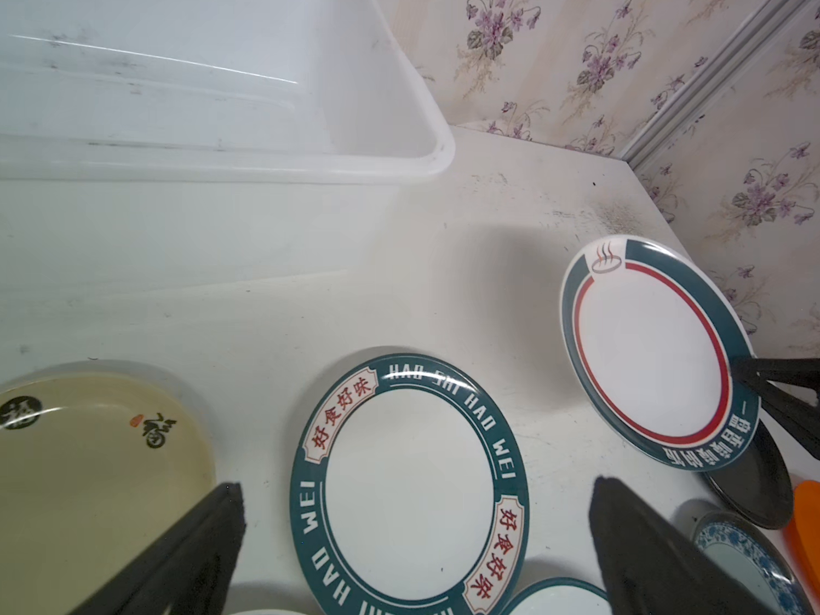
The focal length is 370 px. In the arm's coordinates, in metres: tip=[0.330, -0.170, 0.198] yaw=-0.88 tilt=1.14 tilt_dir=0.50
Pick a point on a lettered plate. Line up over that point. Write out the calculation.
Lettered plate: at (407, 490)
Where the gripper would land: (319, 546)
Error right in the image ~ 0.060 m
Error up in the image ~ 0.033 m
Image right, in the arm's axes = (cos(yaw), sin(yaw)) = (cos(-0.88), sin(-0.88)) = (0.637, -0.771)
Image up, in the arm's axes = (-sin(yaw), cos(yaw)) = (0.771, 0.637)
Move = error right * image right + error up * image up = 0.060 * (0.637, -0.771) + 0.033 * (0.771, 0.637) = (0.064, -0.025) m
Goal = tip + move = (0.330, -0.170) + (0.064, -0.025) = (0.394, -0.195) m
Distance to move = sqrt(0.064**2 + (-0.025)**2) = 0.069 m
Already lined up (within 0.02 m)? 0.069 >= 0.02, so no
